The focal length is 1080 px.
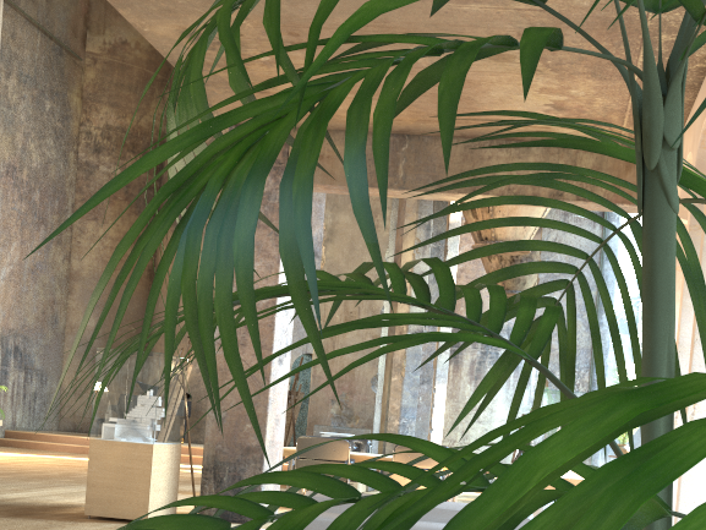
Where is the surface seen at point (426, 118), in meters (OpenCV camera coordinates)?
(0.67, -1.29, 10.07)

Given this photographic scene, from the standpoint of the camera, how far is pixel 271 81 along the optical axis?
0.75 meters

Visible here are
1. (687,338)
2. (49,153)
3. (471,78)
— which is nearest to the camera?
(687,338)

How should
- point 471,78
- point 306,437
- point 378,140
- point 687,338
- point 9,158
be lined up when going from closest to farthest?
1. point 378,140
2. point 687,338
3. point 471,78
4. point 306,437
5. point 9,158

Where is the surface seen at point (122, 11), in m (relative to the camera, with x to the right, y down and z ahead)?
(-1.62, -1.76, 8.35)

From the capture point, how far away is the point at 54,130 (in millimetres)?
25064

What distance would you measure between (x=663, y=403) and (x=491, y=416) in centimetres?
2336

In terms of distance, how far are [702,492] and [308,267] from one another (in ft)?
22.7

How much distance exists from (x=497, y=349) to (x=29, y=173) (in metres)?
10.5

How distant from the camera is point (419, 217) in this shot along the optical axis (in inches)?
660

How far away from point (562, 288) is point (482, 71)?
25.0 ft

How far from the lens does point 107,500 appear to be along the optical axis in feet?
31.8

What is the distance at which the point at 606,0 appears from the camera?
712 centimetres

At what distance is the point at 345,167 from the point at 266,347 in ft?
32.9

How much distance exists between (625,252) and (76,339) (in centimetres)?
4607

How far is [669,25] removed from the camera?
7.37 metres

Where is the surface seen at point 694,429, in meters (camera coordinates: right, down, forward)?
(0.12, 0.05, 0.35)

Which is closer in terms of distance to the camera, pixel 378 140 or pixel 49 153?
pixel 378 140

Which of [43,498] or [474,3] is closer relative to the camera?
[474,3]

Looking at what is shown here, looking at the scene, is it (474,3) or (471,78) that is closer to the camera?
(474,3)

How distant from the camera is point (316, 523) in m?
4.88

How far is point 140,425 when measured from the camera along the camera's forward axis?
24.2 meters

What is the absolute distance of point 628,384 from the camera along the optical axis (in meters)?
0.49
